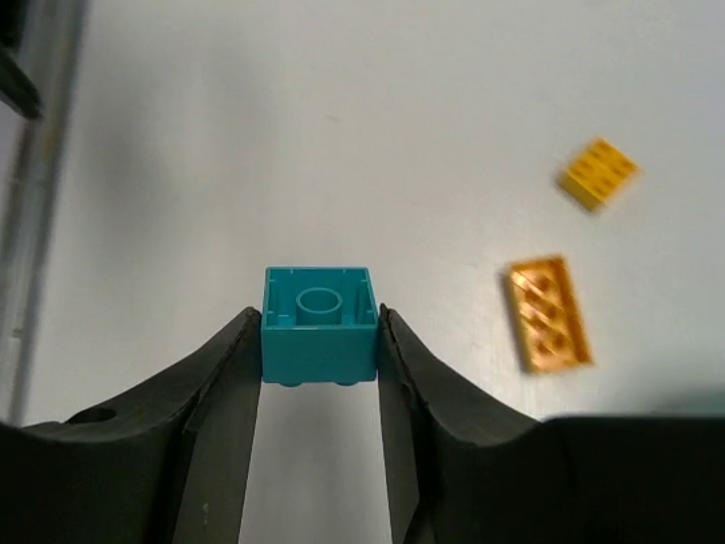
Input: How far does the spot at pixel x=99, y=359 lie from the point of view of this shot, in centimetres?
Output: The camera is 34.2 cm from the spot at pixel x=99, y=359.
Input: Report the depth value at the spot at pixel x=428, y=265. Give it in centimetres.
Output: The depth is 33.2 cm.
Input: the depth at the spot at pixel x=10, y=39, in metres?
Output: Its depth is about 0.399 m.
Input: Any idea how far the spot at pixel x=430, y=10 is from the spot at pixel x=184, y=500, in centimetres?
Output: Straight line: 38.1 cm.
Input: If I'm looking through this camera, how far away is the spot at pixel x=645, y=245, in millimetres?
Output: The camera is 320 mm from the spot at pixel x=645, y=245.
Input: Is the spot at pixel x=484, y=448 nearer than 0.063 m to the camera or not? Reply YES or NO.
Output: YES.
